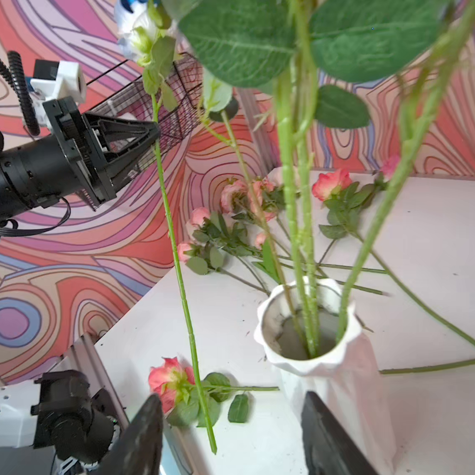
Suppose the white vase and the pink flower at (170, 376) traded spots. Would the white vase then be farther from the camera than the pink flower at (170, 376)?
(A) no
(B) yes
B
Would a coin placed midway between the white vase and the pink flower at (170, 376) be on the right of the pink flower at (170, 376) in the photo?
(A) yes
(B) no
A
If a laser pointer held at the pink flower at (170, 376) put its dot on the white vase, in which direction across the image was it shining, left or right?
(A) right
(B) left
A
